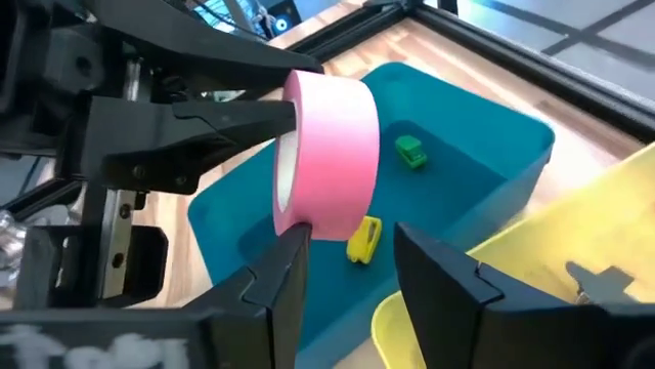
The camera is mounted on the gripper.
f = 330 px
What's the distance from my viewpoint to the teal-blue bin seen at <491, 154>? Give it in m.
I'd say 0.294 metres.
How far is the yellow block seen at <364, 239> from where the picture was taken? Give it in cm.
Around 28.5 centimetres.
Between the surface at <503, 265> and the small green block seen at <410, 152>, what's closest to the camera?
The closer one is the surface at <503, 265>.
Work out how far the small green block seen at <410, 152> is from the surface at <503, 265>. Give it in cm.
About 15.2 centimetres.
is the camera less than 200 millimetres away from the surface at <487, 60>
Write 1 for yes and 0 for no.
0
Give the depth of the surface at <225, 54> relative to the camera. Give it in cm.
12.7 centimetres.
